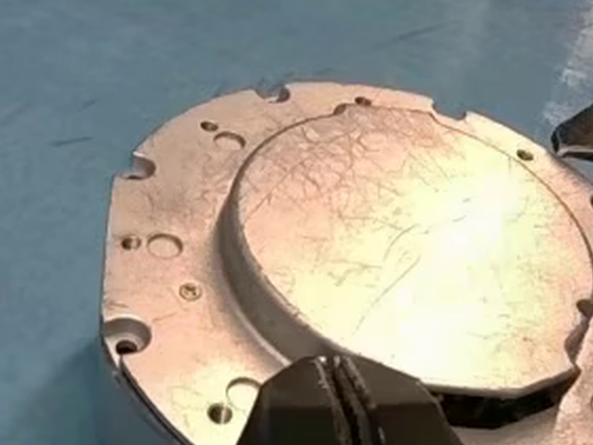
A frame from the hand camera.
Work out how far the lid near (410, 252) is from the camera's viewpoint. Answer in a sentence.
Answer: Along the camera's viewing axis, the lid near (410, 252) is 121 mm out.
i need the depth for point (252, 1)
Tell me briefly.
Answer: The depth of point (252, 1) is 297 mm.
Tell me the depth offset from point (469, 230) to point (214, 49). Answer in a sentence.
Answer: The difference in camera distance, point (214, 49) minus point (469, 230), is 136 mm.
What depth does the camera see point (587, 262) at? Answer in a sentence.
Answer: The distance between the camera and point (587, 262) comes out to 127 mm.
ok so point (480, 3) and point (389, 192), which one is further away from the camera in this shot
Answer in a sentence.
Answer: Seen from the camera, of point (480, 3) and point (389, 192) the further one is point (480, 3).
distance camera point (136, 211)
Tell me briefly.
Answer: Looking through the camera, point (136, 211) is about 124 mm away.
